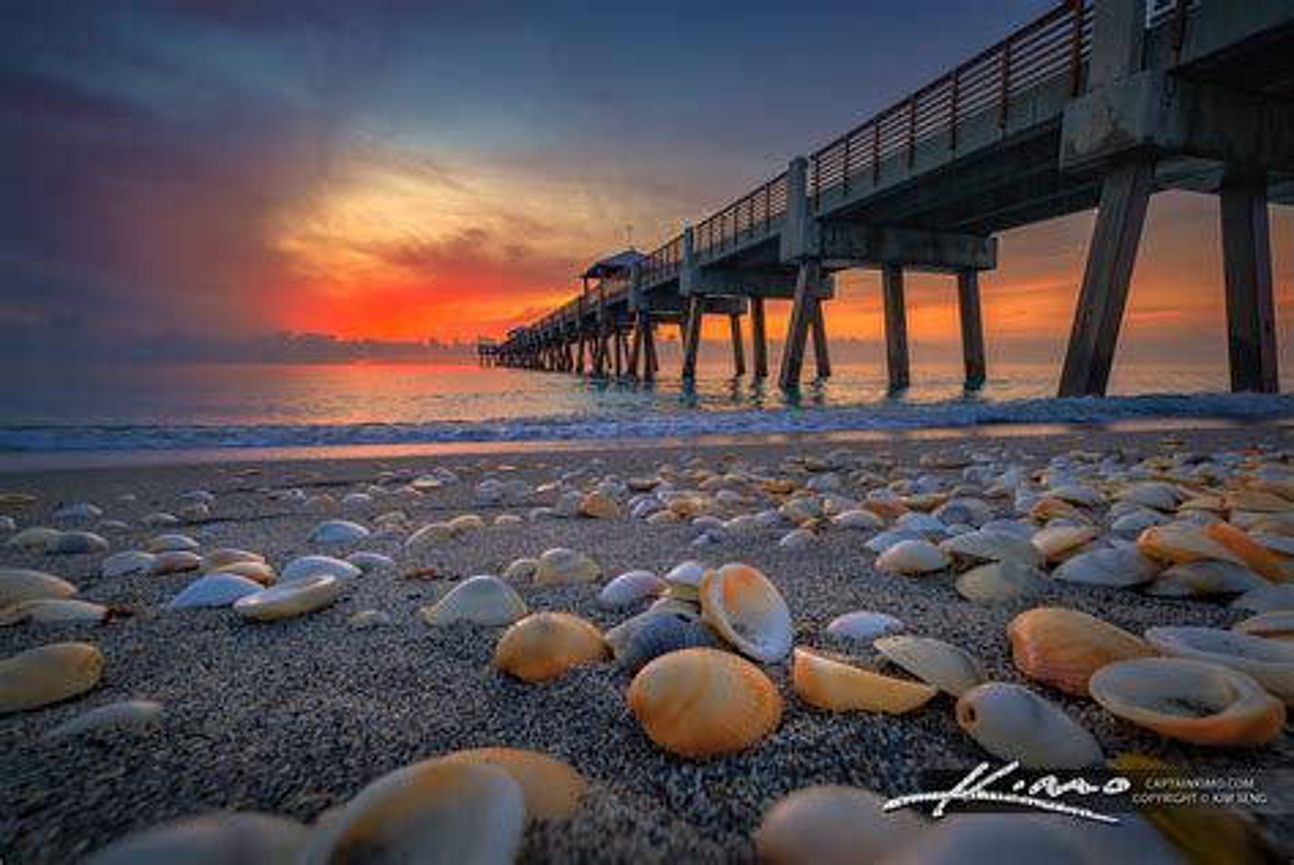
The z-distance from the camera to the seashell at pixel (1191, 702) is 8 inches.
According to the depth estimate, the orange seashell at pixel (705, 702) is 8 inches from the camera.
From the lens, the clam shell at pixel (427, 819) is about 6 inches away.
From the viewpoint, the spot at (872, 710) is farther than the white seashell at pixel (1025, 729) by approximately 1 inch.
